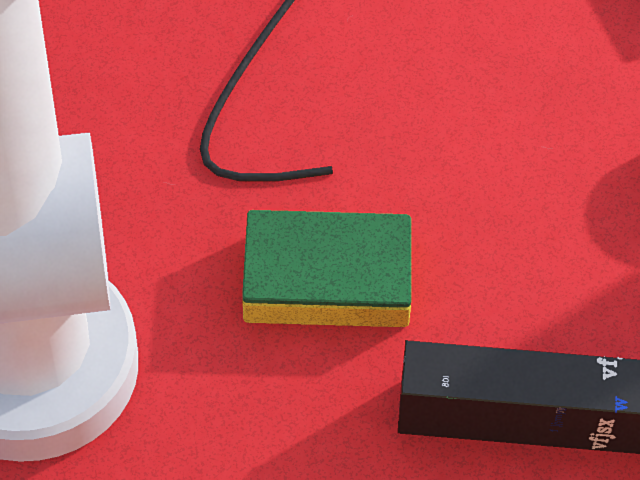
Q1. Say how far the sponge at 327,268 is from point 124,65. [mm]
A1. 238 millimetres

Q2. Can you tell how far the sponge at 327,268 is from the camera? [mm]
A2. 1193 millimetres

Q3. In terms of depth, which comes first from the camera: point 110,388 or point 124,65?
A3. point 110,388

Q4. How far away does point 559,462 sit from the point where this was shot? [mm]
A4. 1152 millimetres

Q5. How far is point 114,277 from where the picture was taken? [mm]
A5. 1223 millimetres

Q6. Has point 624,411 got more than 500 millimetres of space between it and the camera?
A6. yes

